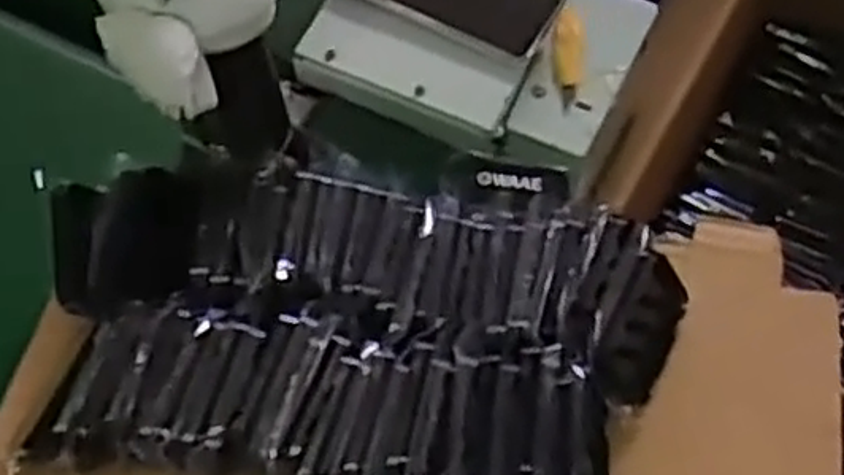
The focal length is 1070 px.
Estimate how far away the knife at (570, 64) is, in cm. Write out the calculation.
Opposite edges: (567, 5), (567, 110)
Real span across the view ≈ 7.7 cm
Apparent span = 110 - 5 = 105 px
Depth = focal length × real span / apparent span = 1070 × 7.7 / 105 = 78.5 cm
